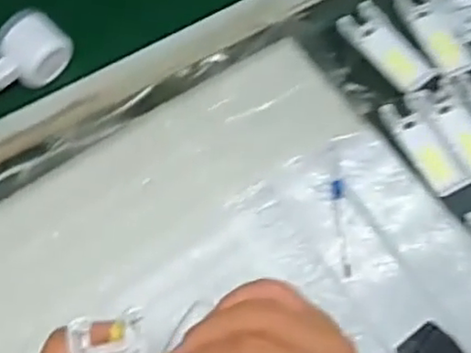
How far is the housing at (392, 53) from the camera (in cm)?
67.1
